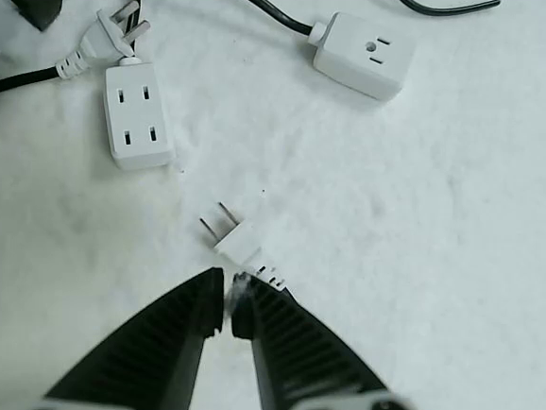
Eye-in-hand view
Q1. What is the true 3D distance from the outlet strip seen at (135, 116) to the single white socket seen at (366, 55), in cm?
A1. Approx. 12 centimeters.

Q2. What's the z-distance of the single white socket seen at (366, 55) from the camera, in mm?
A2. Approx. 221 millimeters.

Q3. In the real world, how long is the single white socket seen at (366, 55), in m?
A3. Approx. 0.05 meters.

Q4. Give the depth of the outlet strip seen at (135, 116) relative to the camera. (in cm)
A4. Approx. 20 centimeters.

